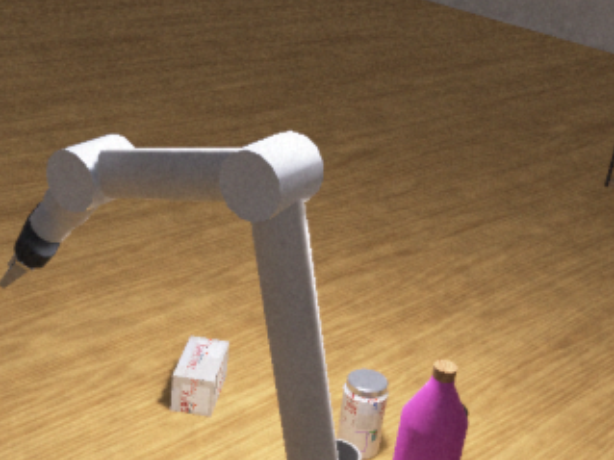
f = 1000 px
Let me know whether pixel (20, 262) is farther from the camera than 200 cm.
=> no
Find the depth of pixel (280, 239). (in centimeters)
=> 101
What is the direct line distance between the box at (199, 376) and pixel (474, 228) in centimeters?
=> 110
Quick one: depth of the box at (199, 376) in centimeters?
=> 161
